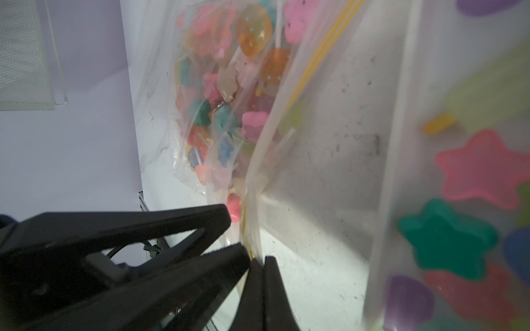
- Wrist-cam up/down from the gripper's centerline toward the ziploc bag seen at x=252, y=50: Up
- side offset from the jaws to the white tray seen at x=451, y=43: Right 6.0 cm
- end effector to the white tray seen at x=451, y=43 axial: 0.6 cm
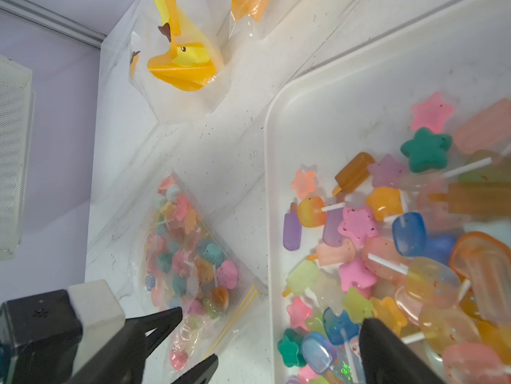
- Wrist-cam up/down from the gripper's centerline toward the ziploc bag seen at x=178, y=73: Up
- side offset from the jaws to the ziploc bag seen at x=178, y=73: Left 7.9 cm
- end effector to the ziploc bag seen at x=178, y=73 axial: 24.6 cm
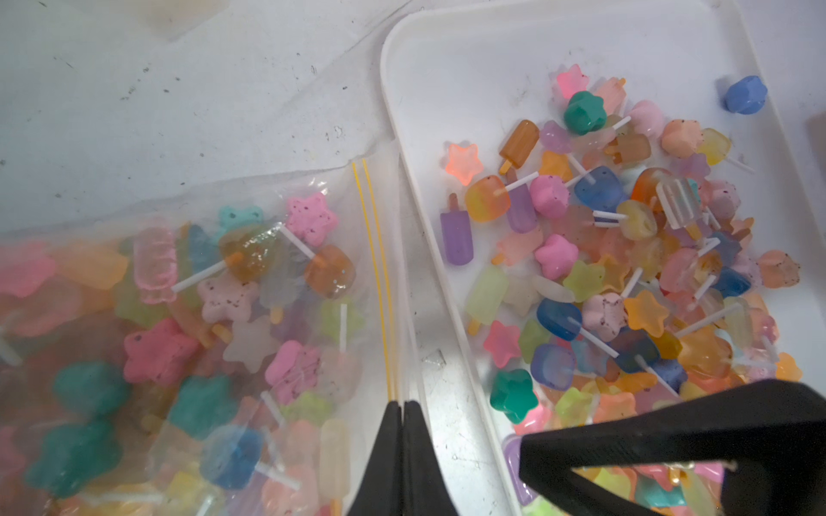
- Wrist-cam up/down from the gripper's centerline toward the white tray seen at x=469, y=61: Up
- side offset from the jaws to the white tray seen at x=469, y=61: Right 3.6 cm
- end effector to the white tray seen at x=469, y=61 axial: 13.4 cm
